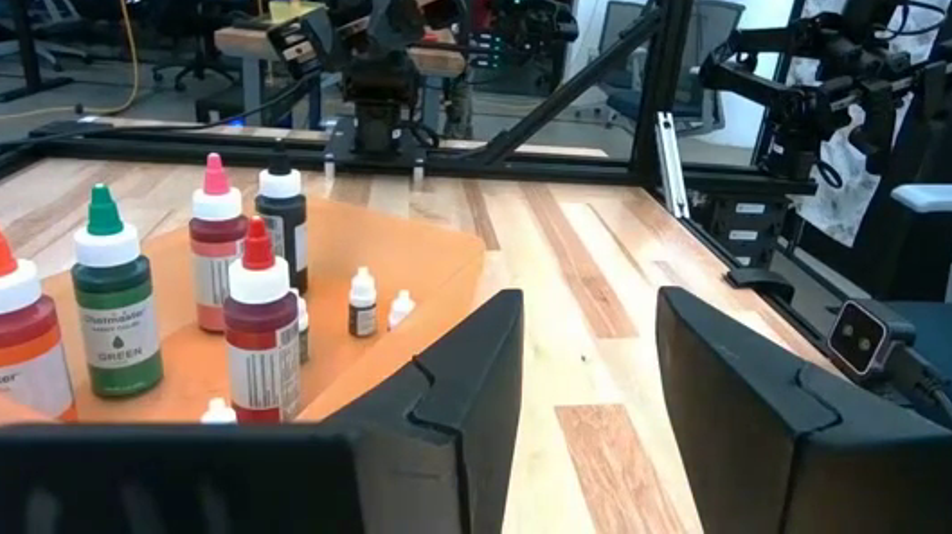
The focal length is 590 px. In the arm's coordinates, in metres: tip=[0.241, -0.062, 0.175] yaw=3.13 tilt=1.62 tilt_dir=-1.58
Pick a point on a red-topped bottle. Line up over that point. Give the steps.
Red-topped bottle: at (260, 310)
Where the gripper would land: below the image
Gap right in the image ≈ -0.137 m
Gap up in the image ≈ 0.157 m
Image right, in the arm's axes = (cos(yaw), sin(yaw)) = (cos(3.13), sin(3.13)) = (-1.000, 0.012)
Image up, in the arm's axes = (-sin(yaw), cos(yaw)) = (-0.012, -1.000)
Move = gap right * image right + gap up * image up = -0.137 * (-1.000, 0.012) + 0.157 * (-0.012, -1.000) = (0.135, -0.159) m
Target = tip + move = (0.241, -0.062) + (0.135, -0.159) = (0.376, -0.221) m
Length of the move = sqrt(0.135^2 + (-0.159)^2) = 0.209 m
Lined up already (within 0.02 m)? 0.209 >= 0.02, so no
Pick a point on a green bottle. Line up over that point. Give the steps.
Green bottle: at (112, 270)
Where the gripper would land: below the image
Gap right in the image ≈ -0.224 m
Gap up in the image ≈ 0.180 m
Image right, in the arm's axes = (cos(yaw), sin(yaw)) = (cos(3.13), sin(3.13)) = (-1.000, 0.012)
Image up, in the arm's axes = (-sin(yaw), cos(yaw)) = (-0.012, -1.000)
Move = gap right * image right + gap up * image up = -0.224 * (-1.000, 0.012) + 0.180 * (-0.012, -1.000) = (0.222, -0.183) m
Target = tip + move = (0.241, -0.062) + (0.222, -0.183) = (0.463, -0.245) m
Length of the move = sqrt(0.222^2 + (-0.183)^2) = 0.288 m
Lined up already (within 0.02 m)? 0.288 >= 0.02, so no
